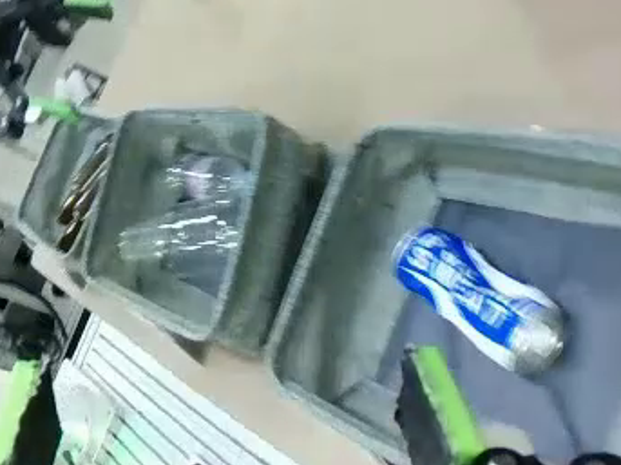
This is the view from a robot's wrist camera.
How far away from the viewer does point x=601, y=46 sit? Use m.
0.480 metres
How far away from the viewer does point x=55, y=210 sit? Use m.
1.065 metres
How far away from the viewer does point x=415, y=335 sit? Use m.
0.514 metres
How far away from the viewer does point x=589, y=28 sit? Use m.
0.492 metres
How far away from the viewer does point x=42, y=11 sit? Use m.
0.477 metres
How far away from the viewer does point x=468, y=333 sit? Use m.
0.440 metres
